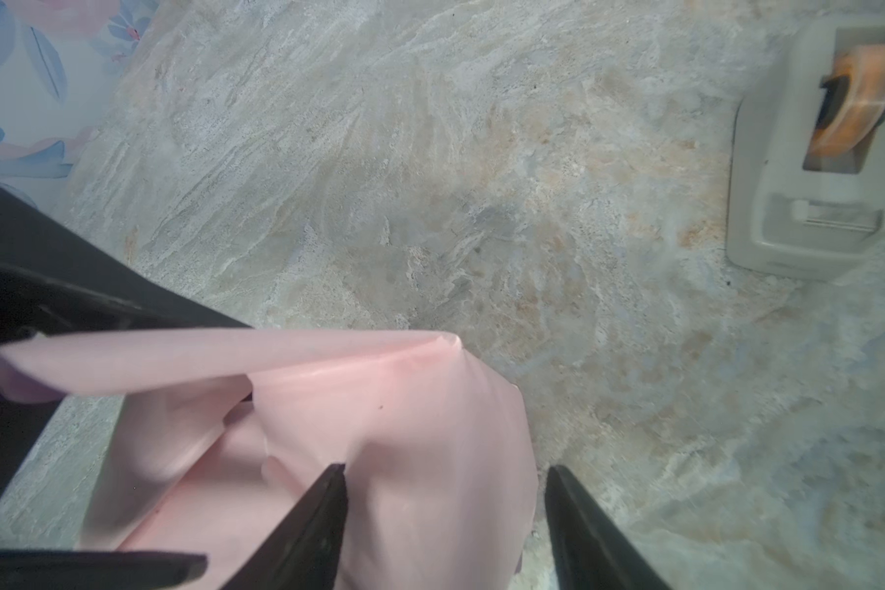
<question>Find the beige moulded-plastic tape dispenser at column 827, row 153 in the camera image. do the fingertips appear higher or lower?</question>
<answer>lower</answer>
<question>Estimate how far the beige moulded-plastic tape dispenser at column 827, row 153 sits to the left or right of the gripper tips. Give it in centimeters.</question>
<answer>right by 19.1 centimeters</answer>
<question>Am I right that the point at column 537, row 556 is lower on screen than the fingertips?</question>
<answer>yes</answer>
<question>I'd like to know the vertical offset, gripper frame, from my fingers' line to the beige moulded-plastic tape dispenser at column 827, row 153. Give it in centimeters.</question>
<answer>up by 7.2 centimeters</answer>
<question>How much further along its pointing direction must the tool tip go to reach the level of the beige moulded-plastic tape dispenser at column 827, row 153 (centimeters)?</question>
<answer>11.3 centimeters</answer>
